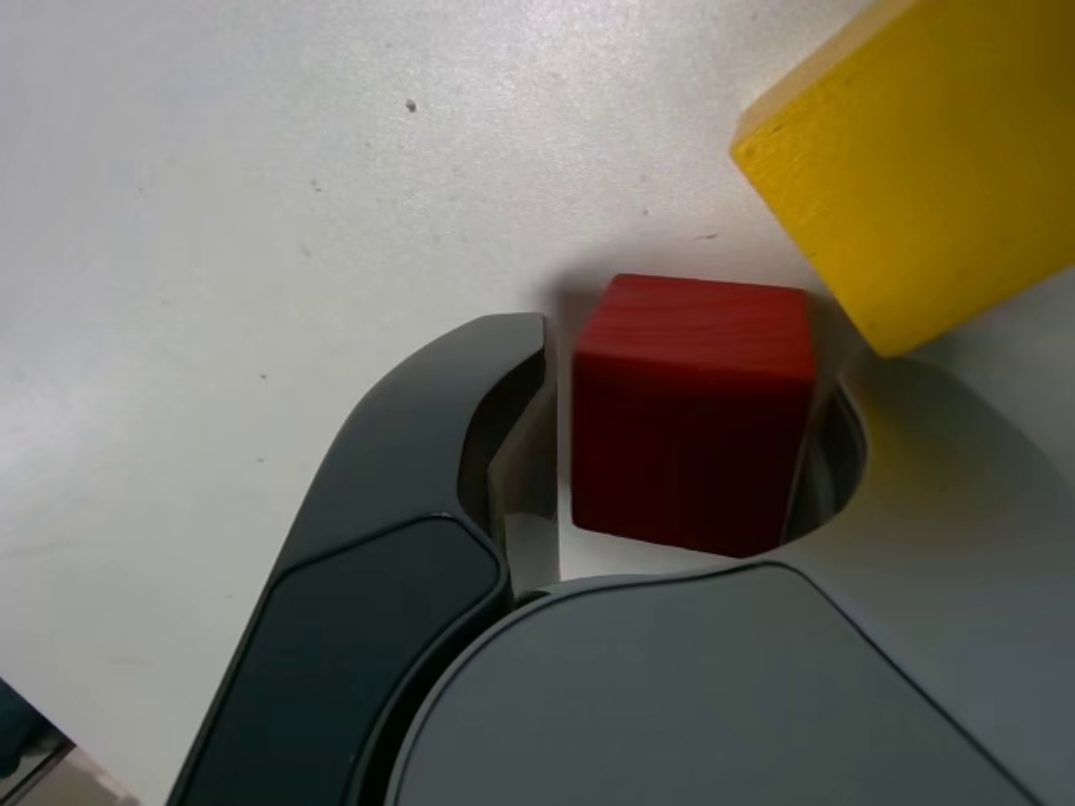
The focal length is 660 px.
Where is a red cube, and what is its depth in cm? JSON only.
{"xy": [689, 445], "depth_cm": 11.1}
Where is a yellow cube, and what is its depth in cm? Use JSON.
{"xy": [941, 168], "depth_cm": 7.9}
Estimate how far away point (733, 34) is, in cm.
11.3
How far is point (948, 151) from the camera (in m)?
0.08
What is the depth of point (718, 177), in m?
0.13
